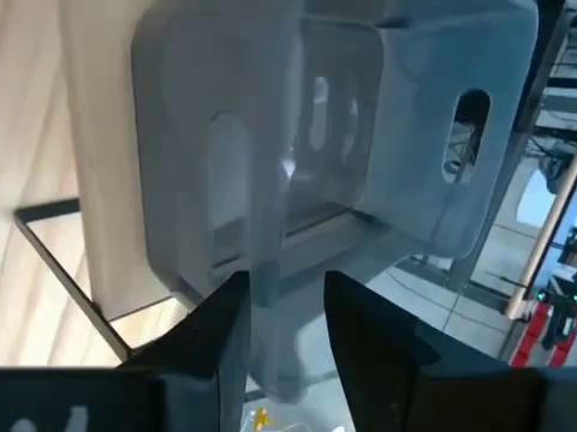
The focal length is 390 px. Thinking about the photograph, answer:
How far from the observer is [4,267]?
0.861ft

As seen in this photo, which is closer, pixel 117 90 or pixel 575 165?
pixel 117 90

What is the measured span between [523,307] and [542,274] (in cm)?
24.0

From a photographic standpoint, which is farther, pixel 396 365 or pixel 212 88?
pixel 212 88

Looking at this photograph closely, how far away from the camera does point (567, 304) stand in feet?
8.716

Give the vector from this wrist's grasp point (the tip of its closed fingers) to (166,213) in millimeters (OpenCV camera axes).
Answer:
(-50, -20, 43)

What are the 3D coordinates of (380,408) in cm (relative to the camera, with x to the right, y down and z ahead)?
(1.6, 3.4, 7.0)

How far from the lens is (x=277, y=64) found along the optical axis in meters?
0.092

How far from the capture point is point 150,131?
0.144 meters

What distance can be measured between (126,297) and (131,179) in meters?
0.055

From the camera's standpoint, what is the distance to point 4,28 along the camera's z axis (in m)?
0.220

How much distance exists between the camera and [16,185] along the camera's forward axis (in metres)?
0.252

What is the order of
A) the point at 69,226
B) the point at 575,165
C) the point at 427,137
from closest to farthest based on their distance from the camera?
the point at 427,137 < the point at 69,226 < the point at 575,165

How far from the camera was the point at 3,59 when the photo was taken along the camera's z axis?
0.224 meters

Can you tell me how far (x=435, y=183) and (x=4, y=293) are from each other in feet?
1.010

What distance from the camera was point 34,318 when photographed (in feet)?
0.954

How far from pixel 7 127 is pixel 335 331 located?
256 millimetres

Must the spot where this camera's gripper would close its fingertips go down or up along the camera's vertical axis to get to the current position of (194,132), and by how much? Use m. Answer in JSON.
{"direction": "up", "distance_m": 0.047}

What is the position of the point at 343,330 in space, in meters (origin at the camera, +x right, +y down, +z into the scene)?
(0.012, 0.026, 0.088)

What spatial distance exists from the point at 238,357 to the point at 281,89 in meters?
0.061

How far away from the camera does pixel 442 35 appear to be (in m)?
0.210

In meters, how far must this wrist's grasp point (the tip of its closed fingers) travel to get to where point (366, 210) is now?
0.152

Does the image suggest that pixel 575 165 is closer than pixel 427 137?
No

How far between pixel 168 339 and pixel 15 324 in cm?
29.6

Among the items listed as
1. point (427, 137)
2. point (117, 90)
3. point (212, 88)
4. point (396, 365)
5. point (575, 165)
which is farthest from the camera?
point (575, 165)

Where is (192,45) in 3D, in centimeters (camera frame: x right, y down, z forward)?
(-3.0, -5.3, 11.8)

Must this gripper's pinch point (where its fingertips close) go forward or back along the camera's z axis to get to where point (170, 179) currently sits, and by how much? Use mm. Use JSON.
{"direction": "forward", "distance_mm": 35}
